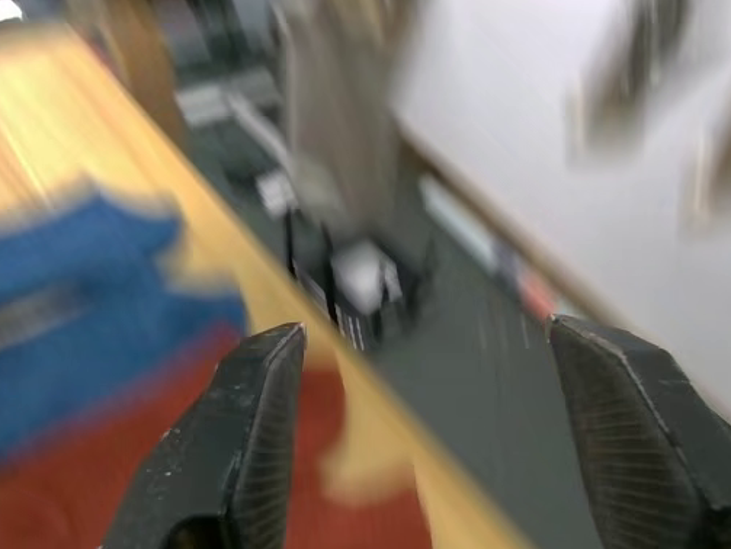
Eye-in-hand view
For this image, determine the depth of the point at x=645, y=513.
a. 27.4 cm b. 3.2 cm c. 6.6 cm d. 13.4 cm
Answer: c. 6.6 cm
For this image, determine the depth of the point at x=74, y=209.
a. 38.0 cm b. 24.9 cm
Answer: a. 38.0 cm
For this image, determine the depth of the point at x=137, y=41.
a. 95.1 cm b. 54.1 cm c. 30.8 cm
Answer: b. 54.1 cm
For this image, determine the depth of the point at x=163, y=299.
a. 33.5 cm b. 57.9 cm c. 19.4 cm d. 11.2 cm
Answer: a. 33.5 cm
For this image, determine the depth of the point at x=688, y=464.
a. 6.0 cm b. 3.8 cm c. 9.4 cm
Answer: a. 6.0 cm
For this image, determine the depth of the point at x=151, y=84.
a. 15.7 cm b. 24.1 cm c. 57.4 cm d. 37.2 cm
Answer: c. 57.4 cm
